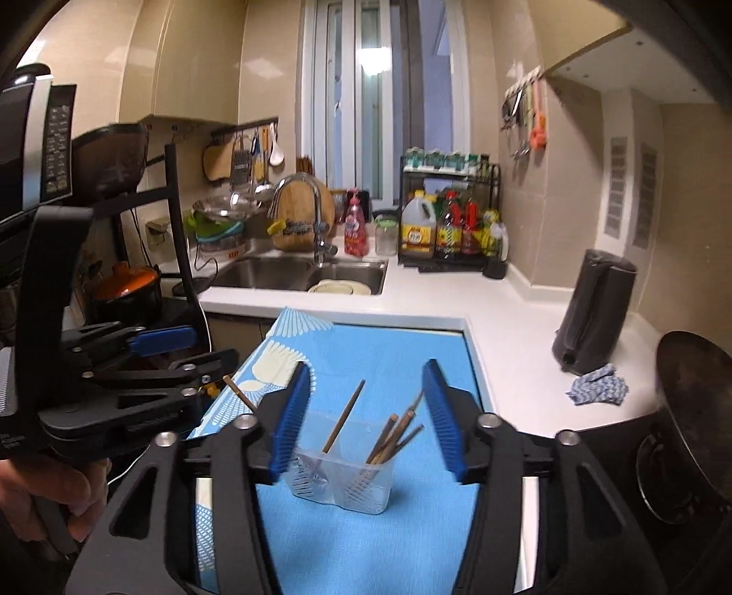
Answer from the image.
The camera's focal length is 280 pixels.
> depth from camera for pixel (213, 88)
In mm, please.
813 mm
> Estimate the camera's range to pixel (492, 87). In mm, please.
860 mm
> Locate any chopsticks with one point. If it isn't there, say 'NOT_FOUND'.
(389, 440)
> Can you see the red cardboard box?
no
